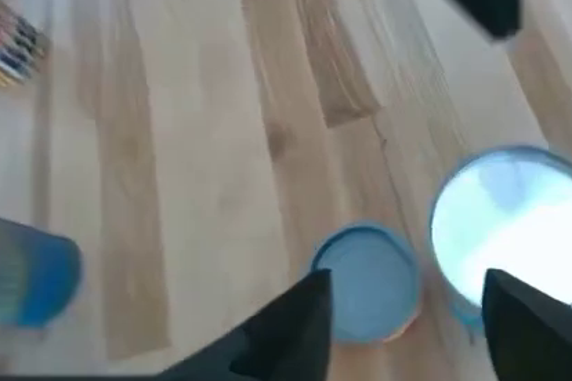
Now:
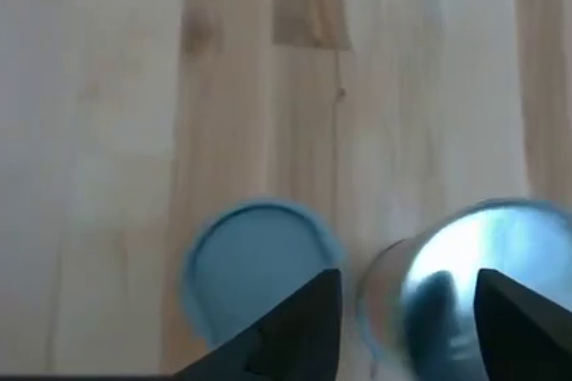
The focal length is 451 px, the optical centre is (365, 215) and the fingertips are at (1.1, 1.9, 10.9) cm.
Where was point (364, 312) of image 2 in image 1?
[449, 292]
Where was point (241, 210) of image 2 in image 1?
[332, 238]
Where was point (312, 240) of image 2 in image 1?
[388, 243]
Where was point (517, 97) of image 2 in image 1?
[520, 94]
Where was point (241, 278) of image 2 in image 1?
[346, 285]
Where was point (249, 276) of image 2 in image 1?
[351, 283]
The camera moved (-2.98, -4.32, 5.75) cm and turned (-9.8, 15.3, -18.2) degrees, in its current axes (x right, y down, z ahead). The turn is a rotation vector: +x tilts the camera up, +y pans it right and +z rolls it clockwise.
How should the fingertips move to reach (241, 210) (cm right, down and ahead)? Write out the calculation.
In image 1: (332, 238)
Lens distortion: small
Without the rotation = (332, 238) rotated by (9.8, -15.3, 18.2) degrees = (213, 128)
Disparity in y = 128 - 210 = -82 px
Pixels from centre = 128 - 215 = -87 px
Depth = (focal length · move down - pixels from centre · move ahead) / disparity = (451 · (-4.32) - (-87) · 5.75) / (-82) = (-1948.32 - (-500.25)) / (-82) = -1448.07 / (-82) = 17.7 cm
Right of the camera = (x - centre x) · depth / focal length = (241 - 365) · 17.7 / 451 = -4.9 cm
Down from the camera = (y - centre y) · depth / focal length = (210 - 215) · 17.7 / 451 = -0.2 cm
Offset = (right, down, depth) - fingertips = (-4.9, -0.2, 17.7) - (1.1, 1.9, 10.9) = (-6.0, -2.1, 6.8) cm
Between the fingers? no
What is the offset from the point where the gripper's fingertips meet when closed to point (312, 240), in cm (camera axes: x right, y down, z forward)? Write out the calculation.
In image 1: (388, 243)
Lens distortion: small
Without the rotation = (388, 243) rotated by (9.8, -15.3, 18.2) degrees = (270, 153)
Disparity in y = 153 - 240 = -87 px
Pixels from centre = 153 - 215 = -62 px
Depth = (focal length · move down - pixels from centre · move ahead) / disparity = (451 · (-4.32) - (-62) · 5.75) / (-87) = (-1948.32 - (-356.5)) / (-87) = -1591.82 / (-87) = 18.3 cm
Right of the camera = (x - centre x) · depth / focal length = (312 - 365) · 18.3 / 451 = -2.2 cm
Down from the camera = (y - centre y) · depth / focal length = (240 - 215) · 18.3 / 451 = 1.0 cm
Offset = (right, down, depth) - fingertips = (-2.2, 1.0, 18.3) - (1.1, 1.9, 10.9) = (-3.3, -0.9, 7.4) cm
Between the fingers? no
